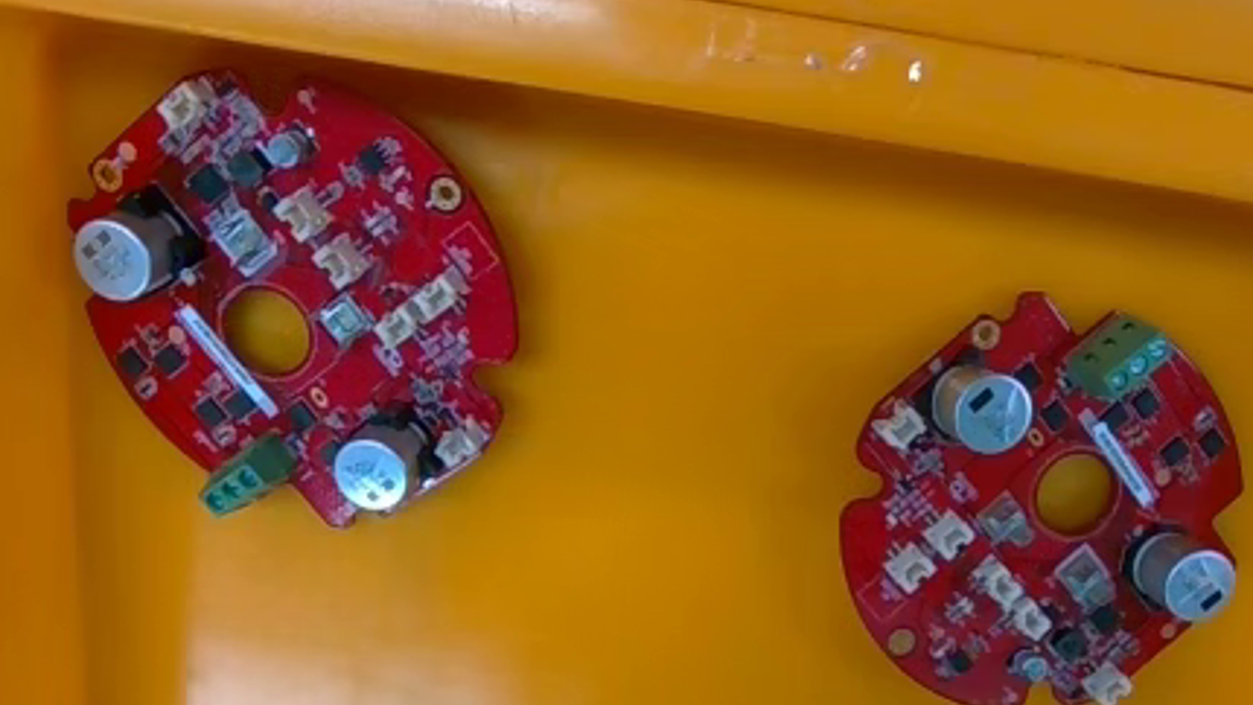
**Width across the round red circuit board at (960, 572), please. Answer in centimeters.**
9.0

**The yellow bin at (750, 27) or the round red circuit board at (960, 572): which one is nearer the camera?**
yellow bin

